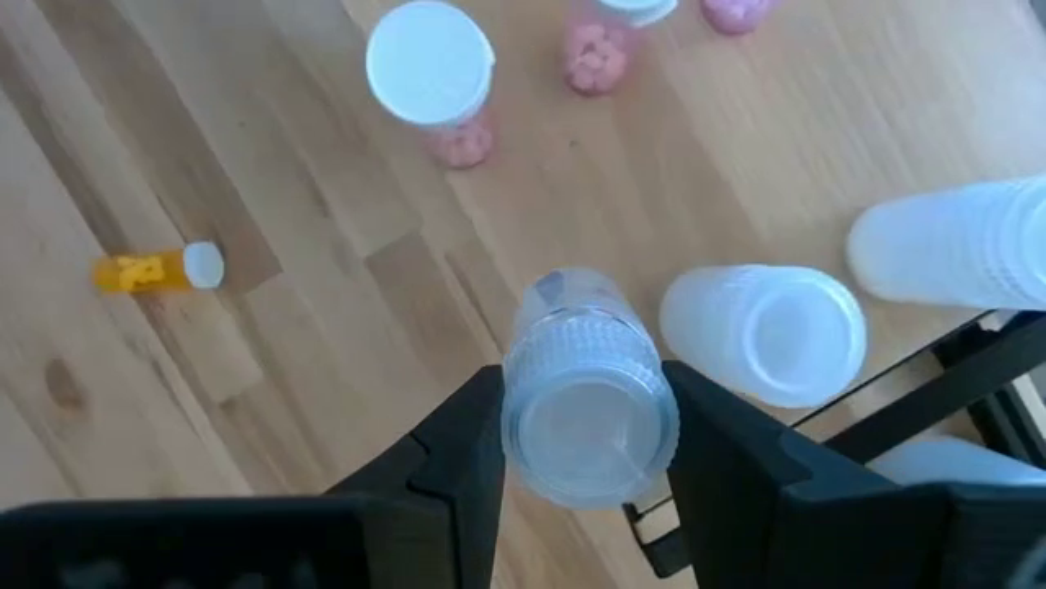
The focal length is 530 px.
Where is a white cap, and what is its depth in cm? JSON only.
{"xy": [584, 401], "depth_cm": 8.5}
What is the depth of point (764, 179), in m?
0.175
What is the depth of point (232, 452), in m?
0.322
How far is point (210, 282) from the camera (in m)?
0.307
